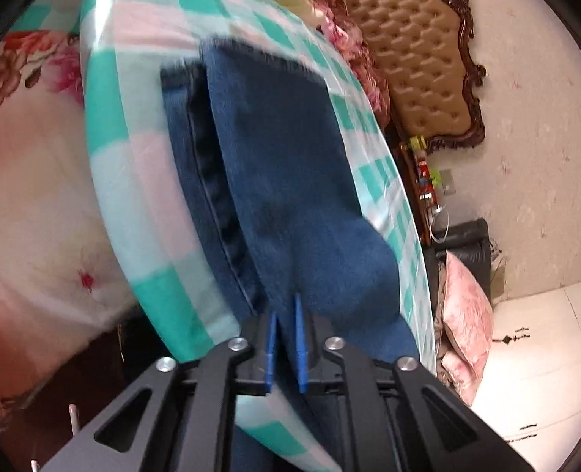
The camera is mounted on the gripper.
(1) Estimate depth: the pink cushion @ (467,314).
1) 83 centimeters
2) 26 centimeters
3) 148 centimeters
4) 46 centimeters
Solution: 1
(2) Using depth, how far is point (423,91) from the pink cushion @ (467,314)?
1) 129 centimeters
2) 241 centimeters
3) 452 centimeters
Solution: 1
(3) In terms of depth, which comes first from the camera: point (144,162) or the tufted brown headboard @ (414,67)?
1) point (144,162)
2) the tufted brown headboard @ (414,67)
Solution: 1
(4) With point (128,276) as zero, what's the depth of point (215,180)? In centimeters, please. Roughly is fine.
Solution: 3 centimeters
